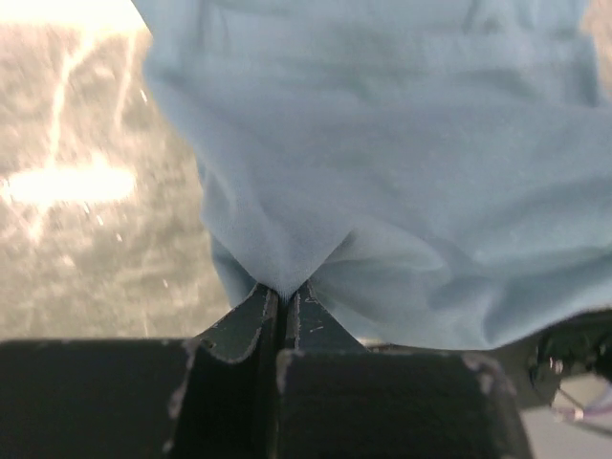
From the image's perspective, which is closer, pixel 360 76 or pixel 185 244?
pixel 360 76

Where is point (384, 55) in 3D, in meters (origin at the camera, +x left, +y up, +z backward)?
(-0.048, 0.106, -0.224)

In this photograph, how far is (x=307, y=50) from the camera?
212mm

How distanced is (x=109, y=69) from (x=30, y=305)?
0.159 metres

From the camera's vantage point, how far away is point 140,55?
205 millimetres

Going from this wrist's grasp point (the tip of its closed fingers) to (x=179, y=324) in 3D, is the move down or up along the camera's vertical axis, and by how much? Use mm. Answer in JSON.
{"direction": "down", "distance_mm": 51}

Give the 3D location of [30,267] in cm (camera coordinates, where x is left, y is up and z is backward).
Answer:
(17.2, -2.2, -23.1)

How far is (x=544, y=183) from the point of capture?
23.6 centimetres

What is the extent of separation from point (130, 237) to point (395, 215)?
167 mm

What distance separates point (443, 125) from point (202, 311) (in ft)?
0.677

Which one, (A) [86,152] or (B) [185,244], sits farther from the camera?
(B) [185,244]

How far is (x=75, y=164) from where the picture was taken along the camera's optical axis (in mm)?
217

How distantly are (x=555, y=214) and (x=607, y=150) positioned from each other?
0.189 feet

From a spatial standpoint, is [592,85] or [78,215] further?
[592,85]

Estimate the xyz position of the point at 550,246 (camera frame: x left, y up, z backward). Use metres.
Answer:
(-0.155, -0.009, -0.234)

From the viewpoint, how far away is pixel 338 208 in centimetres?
19.0

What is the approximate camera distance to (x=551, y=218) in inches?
9.18

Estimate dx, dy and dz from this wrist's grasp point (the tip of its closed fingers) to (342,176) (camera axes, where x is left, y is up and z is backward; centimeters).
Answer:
(-2.6, 4.7, -5.1)

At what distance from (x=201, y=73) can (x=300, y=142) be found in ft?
0.214

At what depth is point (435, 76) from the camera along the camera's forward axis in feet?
0.769

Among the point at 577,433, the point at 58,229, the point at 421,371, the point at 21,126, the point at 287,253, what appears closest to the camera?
the point at 421,371

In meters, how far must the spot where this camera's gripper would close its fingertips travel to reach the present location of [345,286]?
0.034

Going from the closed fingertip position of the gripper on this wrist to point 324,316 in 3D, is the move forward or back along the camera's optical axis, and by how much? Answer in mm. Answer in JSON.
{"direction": "back", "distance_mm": 55}

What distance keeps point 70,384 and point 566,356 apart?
50.2 cm

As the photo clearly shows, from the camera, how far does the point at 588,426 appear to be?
501 mm

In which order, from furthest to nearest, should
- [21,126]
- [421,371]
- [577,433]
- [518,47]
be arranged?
1. [577,433]
2. [518,47]
3. [21,126]
4. [421,371]

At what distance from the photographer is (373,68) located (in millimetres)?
224
